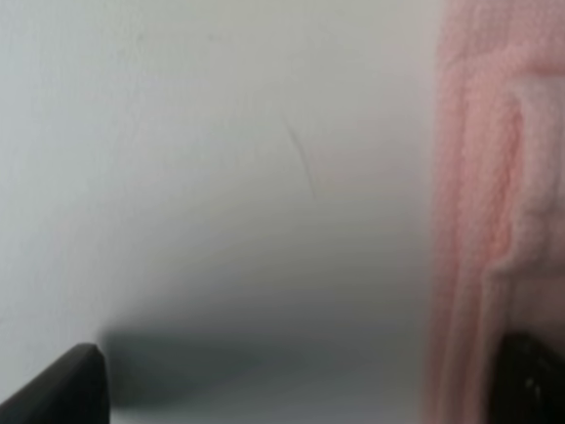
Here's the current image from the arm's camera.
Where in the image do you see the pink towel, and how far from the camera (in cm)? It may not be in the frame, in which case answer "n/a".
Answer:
column 506, row 227, 10.4 cm
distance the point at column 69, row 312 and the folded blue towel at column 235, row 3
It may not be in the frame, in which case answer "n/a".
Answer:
n/a
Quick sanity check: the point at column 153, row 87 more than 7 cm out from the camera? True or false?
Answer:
true
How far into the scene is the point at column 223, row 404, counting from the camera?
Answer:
Close to 12.2 cm.
